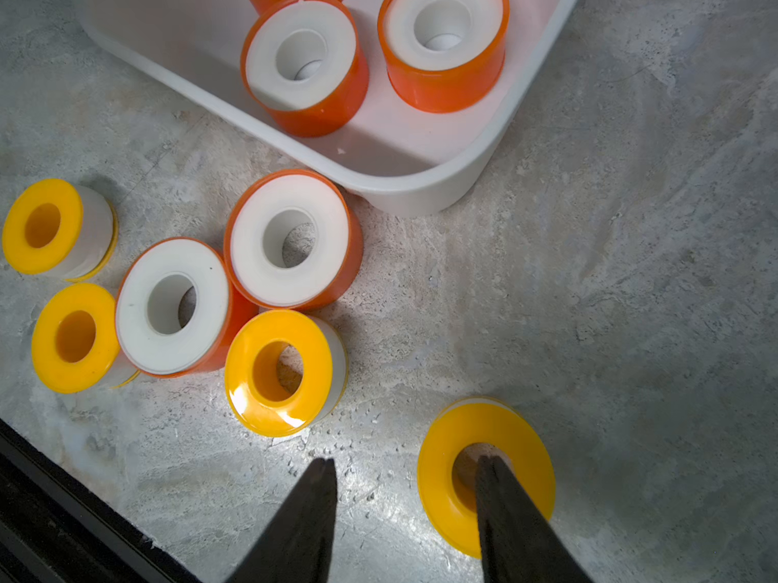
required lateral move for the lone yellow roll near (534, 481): right
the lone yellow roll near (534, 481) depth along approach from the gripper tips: 3.1 centimeters
